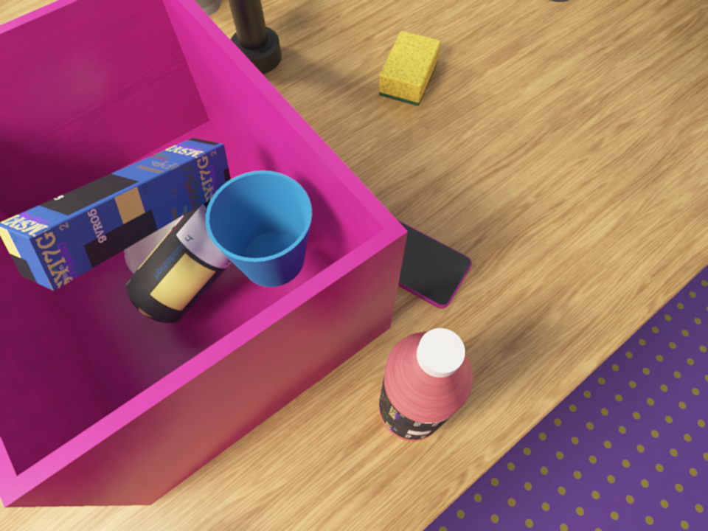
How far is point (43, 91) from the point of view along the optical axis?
51.6cm

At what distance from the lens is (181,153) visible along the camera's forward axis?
0.43 meters

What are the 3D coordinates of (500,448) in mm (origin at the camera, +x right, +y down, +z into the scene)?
(149, 186, 500)

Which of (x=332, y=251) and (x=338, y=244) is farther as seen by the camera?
(x=332, y=251)

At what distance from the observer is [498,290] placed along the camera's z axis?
0.57 m

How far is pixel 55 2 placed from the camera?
0.47 meters

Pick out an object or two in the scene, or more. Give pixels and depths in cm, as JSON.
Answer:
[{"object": "jar", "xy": [178, 270], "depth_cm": 47.8}, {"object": "box", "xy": [113, 212], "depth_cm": 36.8}]

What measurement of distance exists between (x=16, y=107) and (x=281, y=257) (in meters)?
0.35

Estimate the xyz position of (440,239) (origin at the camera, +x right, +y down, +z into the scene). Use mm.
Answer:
(107, -32, 606)

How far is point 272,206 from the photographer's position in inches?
18.26

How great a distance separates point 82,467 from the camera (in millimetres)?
310

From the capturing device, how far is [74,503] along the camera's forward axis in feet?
1.14

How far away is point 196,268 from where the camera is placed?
48.1cm

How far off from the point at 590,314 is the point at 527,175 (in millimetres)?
198

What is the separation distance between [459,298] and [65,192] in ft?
1.67

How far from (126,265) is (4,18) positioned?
0.53 metres

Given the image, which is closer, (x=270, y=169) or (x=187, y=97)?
(x=270, y=169)
